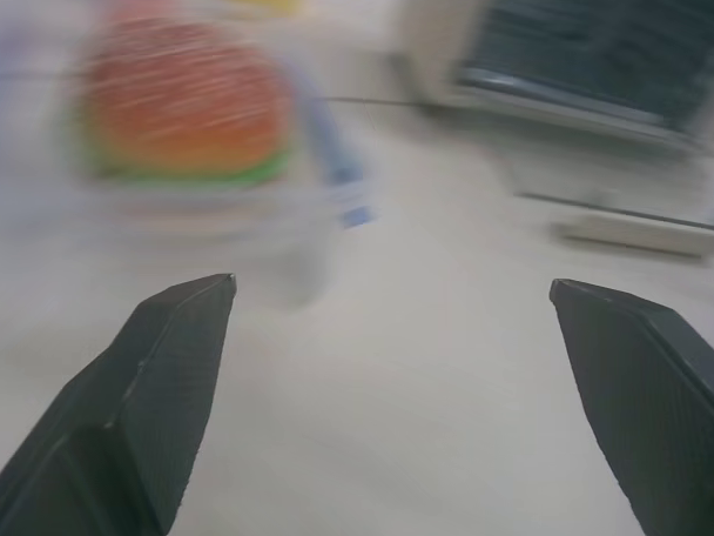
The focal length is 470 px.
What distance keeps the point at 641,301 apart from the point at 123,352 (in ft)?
0.271

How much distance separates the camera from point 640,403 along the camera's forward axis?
0.070 m

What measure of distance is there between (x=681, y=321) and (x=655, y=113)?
0.368m

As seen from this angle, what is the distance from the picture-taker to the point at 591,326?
0.086m

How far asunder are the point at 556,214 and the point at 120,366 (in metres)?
0.271

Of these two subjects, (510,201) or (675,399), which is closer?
(675,399)

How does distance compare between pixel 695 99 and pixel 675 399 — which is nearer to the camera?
pixel 675 399

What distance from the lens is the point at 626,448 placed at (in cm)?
7.3

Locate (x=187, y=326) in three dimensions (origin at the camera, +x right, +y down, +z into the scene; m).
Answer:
(-0.028, 0.010, 0.076)

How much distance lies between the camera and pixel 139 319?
0.072m

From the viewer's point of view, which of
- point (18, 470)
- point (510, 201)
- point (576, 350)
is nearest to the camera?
point (18, 470)

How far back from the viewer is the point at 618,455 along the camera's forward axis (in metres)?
0.075

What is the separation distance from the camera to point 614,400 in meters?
0.076

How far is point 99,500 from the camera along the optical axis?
5.8 cm

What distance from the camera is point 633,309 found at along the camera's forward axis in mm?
75

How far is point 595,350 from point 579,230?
207 mm

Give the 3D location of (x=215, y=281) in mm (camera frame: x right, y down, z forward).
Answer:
(-29, 3, 94)

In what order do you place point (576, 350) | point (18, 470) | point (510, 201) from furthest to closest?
point (510, 201) → point (576, 350) → point (18, 470)

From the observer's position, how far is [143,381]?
6.2 cm

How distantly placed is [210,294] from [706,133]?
1.353 feet

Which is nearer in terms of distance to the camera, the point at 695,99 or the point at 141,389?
the point at 141,389

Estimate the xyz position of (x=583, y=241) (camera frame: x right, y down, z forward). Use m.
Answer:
(0.132, -0.015, 0.268)
